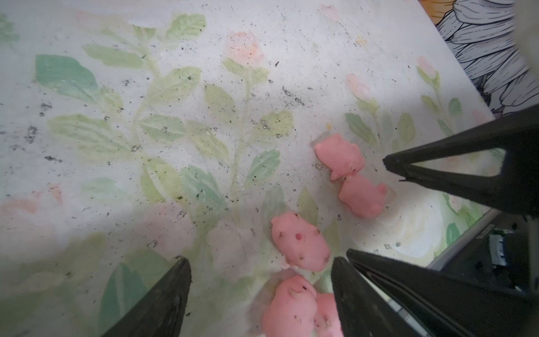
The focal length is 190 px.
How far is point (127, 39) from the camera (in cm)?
17.7
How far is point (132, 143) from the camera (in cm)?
15.1
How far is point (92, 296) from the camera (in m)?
0.117
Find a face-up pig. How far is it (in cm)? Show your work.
Pixel: (300, 241)
Edge pixels: (281, 252), (320, 231)
Apparent size = √((320 - 281)² + (252 - 231)²) = 44 px
True size ≈ 3.2 cm
Depth = focal length × true size / apparent size = 190 × 3.2 / 44 = 13.8 cm
